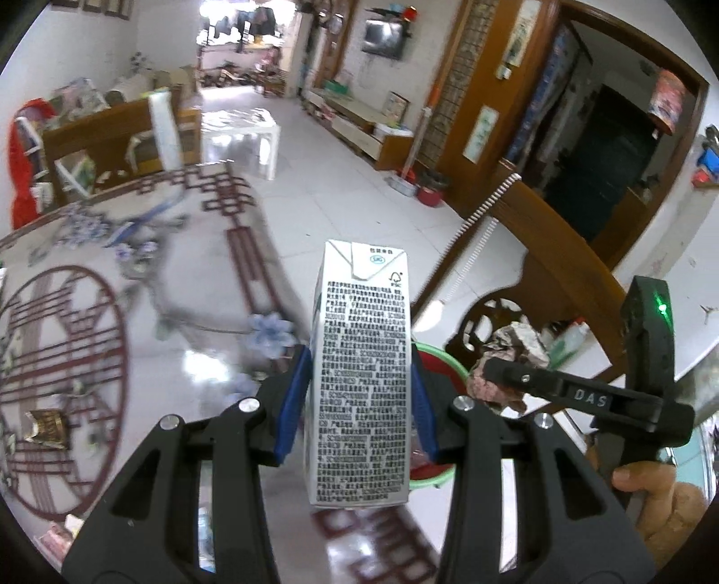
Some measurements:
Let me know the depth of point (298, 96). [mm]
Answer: 3956 mm.
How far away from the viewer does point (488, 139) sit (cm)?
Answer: 175.1 cm.
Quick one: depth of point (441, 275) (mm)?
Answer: 551 mm.
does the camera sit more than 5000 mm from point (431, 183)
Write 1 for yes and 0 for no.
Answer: 0
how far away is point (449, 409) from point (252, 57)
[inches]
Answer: 234.7 in.
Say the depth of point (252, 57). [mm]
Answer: 3676 mm.
